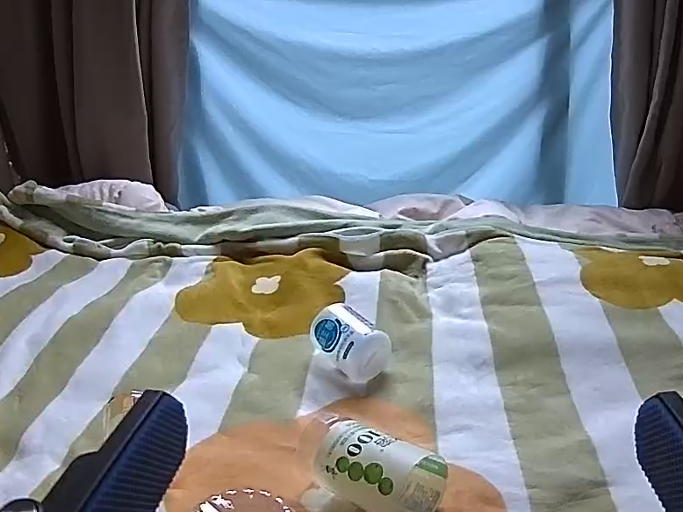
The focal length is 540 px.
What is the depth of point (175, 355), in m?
0.594
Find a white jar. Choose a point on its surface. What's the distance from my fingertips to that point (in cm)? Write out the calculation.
Where the fingertips would meet: pixel (409, 394), depth ~ 12.9 cm
White jar: pixel (353, 342), depth ~ 55.4 cm
Forward = object depth - fingertip depth = 55.4 - 12.9 = 42.5 cm
Right of the fingertips ~ -5.4 cm
Down from the fingertips ~ 6.3 cm
Straight-line distance = sqrt(forward**2 + right**2 + down**2) = sqrt(42.5**2 + (-5.4)**2 + 6.3**2) = 43.3 cm
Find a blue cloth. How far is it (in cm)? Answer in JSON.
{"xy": [399, 76], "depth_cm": 124.2}
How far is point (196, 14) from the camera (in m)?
1.185
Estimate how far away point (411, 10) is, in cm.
119.9
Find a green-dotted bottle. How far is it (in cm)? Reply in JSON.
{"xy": [384, 471], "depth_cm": 35.5}
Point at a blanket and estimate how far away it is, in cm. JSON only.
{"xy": [583, 366], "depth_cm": 55.5}
